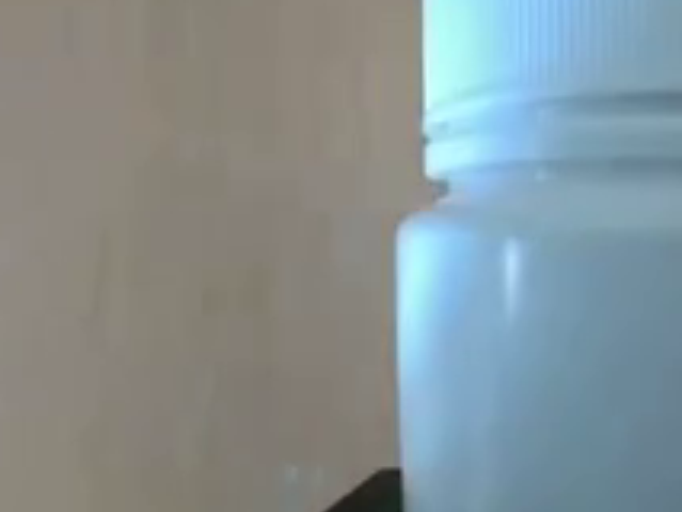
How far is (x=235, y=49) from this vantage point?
0.110 m

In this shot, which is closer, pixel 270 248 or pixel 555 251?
pixel 555 251

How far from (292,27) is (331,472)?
4.5 centimetres

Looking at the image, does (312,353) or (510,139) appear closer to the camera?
(510,139)

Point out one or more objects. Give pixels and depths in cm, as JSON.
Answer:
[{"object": "white pill bottle", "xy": [629, 376], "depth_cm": 7.4}]

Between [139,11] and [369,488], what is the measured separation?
5.4 centimetres

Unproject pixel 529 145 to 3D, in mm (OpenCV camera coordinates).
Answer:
(15, -9, 80)

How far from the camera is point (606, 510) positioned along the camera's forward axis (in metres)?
0.075

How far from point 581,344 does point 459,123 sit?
0.021m

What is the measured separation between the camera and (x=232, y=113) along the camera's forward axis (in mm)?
110

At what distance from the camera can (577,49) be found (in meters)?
0.078

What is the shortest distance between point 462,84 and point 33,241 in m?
0.054

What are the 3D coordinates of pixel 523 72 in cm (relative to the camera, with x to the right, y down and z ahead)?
(1.4, -1.4, 8.0)

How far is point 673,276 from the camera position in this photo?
7.3 cm

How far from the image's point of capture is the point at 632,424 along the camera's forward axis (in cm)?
7.4

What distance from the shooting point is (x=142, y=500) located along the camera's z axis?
0.112 meters

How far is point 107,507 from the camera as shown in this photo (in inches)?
4.46
